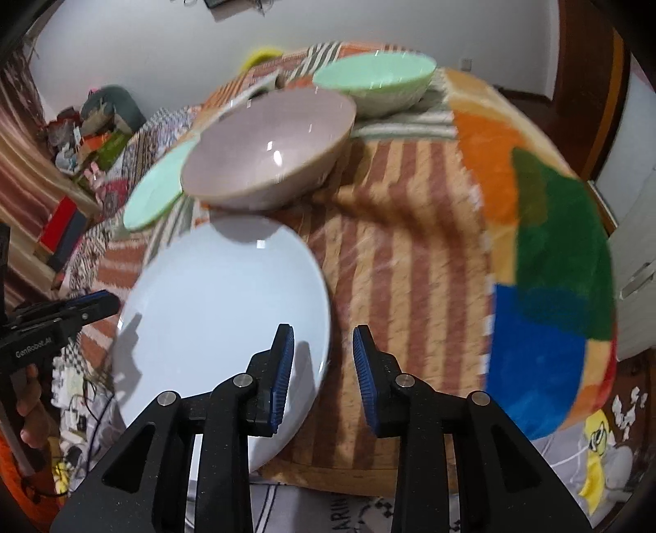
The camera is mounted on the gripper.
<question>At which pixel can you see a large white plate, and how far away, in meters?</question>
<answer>(x=222, y=304), 0.166 m</answer>
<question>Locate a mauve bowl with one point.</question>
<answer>(x=271, y=144)</answer>
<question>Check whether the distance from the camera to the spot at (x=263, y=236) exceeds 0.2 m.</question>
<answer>No.</answer>
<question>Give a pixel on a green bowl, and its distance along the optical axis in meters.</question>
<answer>(x=377, y=78), 0.256 m</answer>
